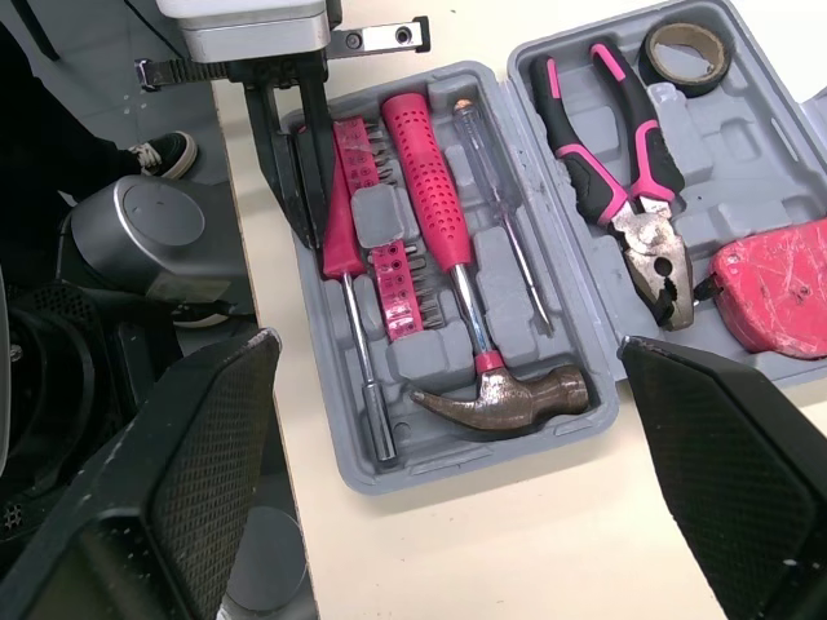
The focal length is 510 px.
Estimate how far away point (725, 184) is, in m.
0.236
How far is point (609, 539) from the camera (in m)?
0.205
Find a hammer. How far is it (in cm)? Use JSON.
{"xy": [509, 403], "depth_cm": 20.5}
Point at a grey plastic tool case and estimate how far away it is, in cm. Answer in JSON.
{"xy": [747, 149], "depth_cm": 24.1}
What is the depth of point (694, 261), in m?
0.227
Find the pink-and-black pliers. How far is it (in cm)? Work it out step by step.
Location: (636, 216)
Endpoints: (578, 206), (674, 166)
Apparent size = √((674 − 578)² + (206 − 166)²) = 104 px
True size ≈ 4.7 cm
Depth = focal length × true size ÷ apparent size = 510 × 4.7 ÷ 104 = 23.0 cm
